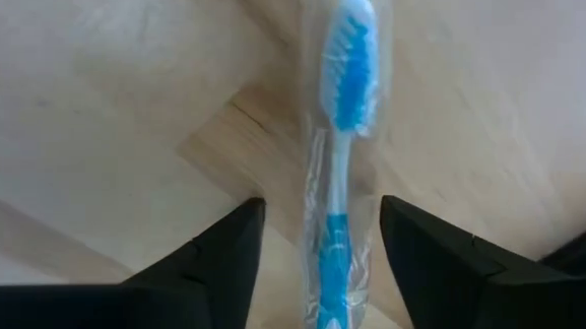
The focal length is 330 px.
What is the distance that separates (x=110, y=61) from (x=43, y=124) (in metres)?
0.023

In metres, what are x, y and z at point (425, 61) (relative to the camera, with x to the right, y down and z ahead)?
(0.034, -0.027, 0.085)

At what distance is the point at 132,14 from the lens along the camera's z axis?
0.067 metres

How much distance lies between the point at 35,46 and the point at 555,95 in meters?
0.136

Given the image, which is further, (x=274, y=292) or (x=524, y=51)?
(x=274, y=292)

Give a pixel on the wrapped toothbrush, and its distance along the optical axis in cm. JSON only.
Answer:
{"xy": [339, 171], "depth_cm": 9.5}

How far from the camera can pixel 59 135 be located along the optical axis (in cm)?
7.8

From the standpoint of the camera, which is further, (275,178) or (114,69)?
(275,178)

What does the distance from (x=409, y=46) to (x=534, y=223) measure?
0.098 metres

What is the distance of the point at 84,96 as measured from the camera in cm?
7.4

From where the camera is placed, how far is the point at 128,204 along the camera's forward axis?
0.299 feet

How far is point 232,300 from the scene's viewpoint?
7.5 centimetres

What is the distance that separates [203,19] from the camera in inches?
2.77

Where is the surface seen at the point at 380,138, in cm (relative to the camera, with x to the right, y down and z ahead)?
(2.5, -0.8, 9.5)

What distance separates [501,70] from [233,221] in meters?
0.084

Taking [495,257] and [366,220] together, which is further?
[366,220]

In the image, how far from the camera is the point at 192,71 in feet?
0.248

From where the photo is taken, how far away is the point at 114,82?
74mm
